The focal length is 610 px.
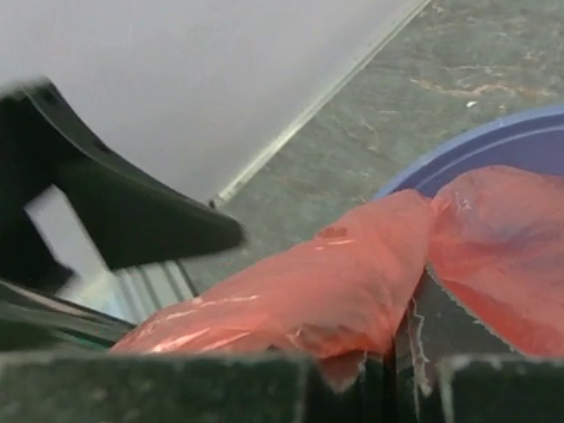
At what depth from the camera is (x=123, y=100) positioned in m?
0.77

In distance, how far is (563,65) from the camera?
60.0 cm

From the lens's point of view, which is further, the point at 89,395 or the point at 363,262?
the point at 363,262

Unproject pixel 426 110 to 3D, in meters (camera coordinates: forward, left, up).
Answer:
(0.686, -0.169, 0.118)

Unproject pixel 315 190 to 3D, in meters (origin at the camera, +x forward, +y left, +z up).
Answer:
(0.728, -0.043, 0.025)

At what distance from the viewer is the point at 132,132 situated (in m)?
0.80

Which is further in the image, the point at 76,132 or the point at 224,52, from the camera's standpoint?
the point at 224,52

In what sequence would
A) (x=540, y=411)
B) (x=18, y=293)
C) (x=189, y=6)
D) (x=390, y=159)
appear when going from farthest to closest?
(x=189, y=6), (x=390, y=159), (x=18, y=293), (x=540, y=411)

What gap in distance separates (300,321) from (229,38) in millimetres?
730

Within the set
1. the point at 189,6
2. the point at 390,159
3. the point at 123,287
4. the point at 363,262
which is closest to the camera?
the point at 363,262

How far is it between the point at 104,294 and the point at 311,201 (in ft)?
0.98

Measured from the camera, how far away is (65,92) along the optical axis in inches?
29.07

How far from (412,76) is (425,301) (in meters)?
0.67

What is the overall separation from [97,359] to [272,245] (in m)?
0.69

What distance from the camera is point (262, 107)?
0.85m

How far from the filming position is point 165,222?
1.009 ft

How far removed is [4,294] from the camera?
220 millimetres

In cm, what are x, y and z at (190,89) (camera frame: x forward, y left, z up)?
(79.6, 11.1, 15.6)

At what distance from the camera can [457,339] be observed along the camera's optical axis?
0.08 m

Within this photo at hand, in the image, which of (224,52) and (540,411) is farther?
(224,52)

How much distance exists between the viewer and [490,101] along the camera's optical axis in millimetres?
635

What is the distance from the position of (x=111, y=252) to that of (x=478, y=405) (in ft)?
1.01

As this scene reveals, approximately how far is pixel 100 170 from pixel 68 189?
0.85 inches
